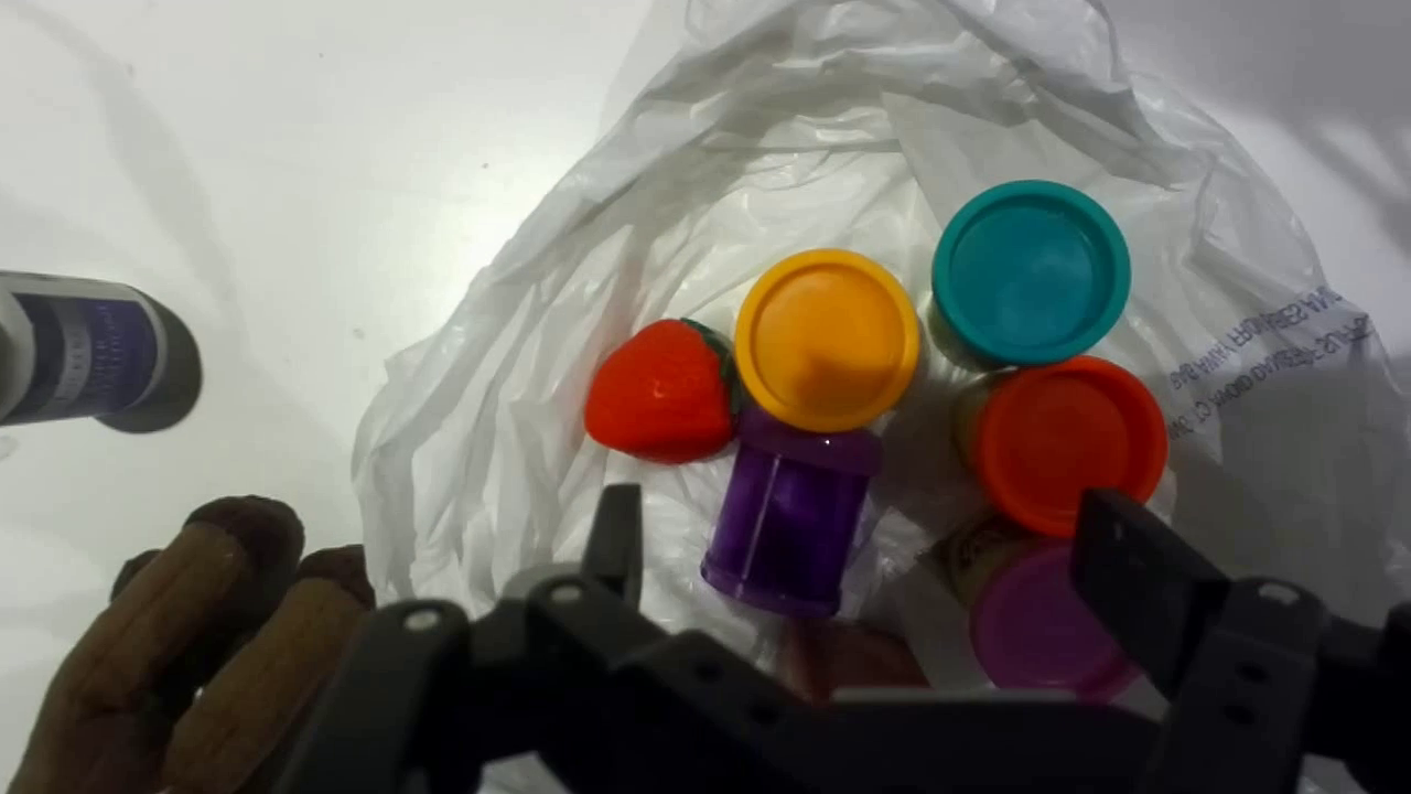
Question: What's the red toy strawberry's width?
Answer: About 43 mm.

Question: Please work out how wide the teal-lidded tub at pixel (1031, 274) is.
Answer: Around 53 mm, I'd say.

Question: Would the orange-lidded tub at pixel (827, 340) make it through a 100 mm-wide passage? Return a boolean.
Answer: true

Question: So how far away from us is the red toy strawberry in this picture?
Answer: Somewhere near 241 mm.

